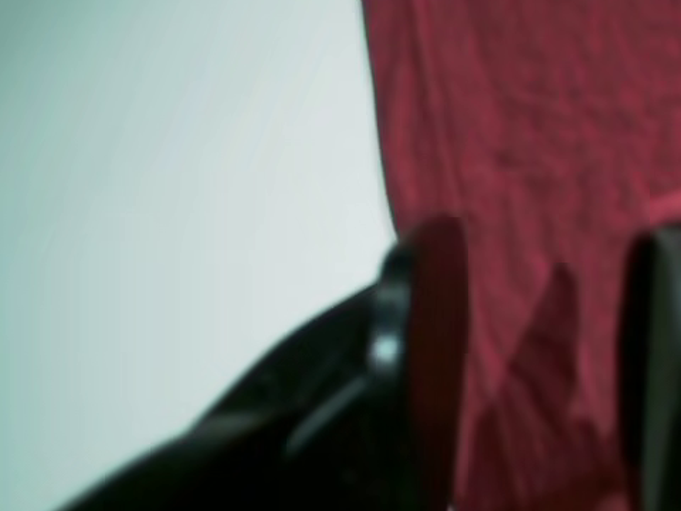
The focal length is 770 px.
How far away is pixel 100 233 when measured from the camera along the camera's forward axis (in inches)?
12.67

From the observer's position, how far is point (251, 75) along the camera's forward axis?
28.1 cm

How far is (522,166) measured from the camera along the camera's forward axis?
194 millimetres

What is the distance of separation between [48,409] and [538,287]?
0.672 feet

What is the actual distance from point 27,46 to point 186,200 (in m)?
0.154

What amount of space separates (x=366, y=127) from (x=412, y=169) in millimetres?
25

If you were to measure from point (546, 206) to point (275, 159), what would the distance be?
0.103 meters

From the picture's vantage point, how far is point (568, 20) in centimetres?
19.7

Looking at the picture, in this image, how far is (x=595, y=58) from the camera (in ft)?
0.616

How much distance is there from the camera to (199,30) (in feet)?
1.013

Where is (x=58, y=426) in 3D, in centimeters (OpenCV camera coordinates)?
(-9.5, 6.2, 30.7)

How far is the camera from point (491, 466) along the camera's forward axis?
0.177 metres

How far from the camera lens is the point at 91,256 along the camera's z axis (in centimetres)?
32.1

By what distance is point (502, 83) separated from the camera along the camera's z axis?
0.206m

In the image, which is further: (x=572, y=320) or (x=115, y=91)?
(x=115, y=91)

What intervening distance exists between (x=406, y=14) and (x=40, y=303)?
188 mm

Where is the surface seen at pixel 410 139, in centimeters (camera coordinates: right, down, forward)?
(2.0, -3.2, 22.1)

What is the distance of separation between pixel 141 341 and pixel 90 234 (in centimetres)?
5.9

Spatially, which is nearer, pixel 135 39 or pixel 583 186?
pixel 583 186

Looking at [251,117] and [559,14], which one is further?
[251,117]

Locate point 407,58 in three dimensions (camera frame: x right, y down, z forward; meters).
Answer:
(0.020, -0.056, 0.229)
